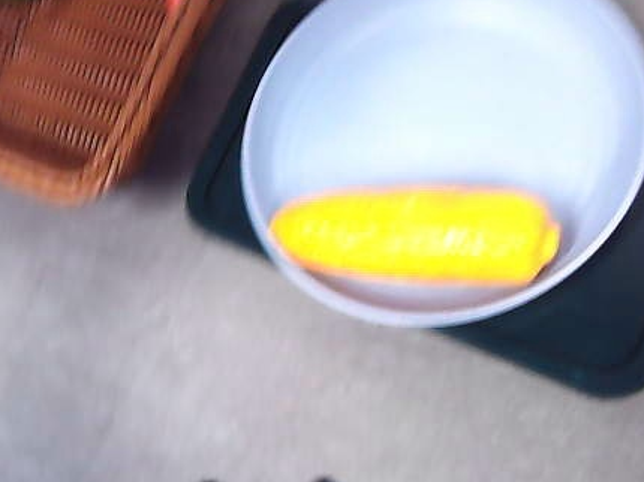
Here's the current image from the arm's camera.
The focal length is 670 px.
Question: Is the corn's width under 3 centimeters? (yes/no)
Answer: no

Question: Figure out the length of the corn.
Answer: 13.7 centimeters

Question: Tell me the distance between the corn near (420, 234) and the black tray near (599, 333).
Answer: 9.7 centimeters

